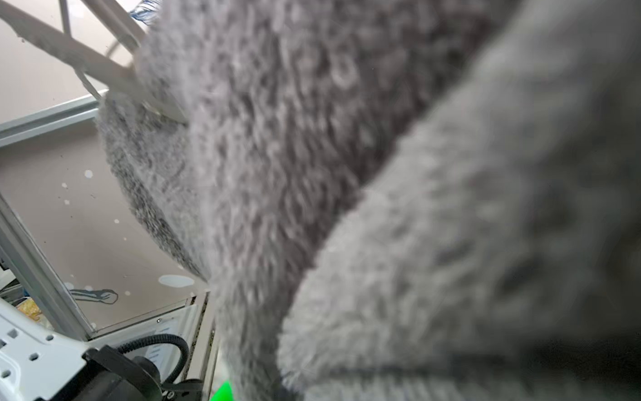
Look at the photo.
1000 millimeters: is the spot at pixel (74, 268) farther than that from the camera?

no

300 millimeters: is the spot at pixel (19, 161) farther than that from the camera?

yes

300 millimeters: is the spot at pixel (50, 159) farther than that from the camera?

yes

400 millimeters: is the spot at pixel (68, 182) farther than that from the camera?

yes

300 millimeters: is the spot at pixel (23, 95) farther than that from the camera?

yes

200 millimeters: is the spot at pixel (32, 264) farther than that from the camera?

yes

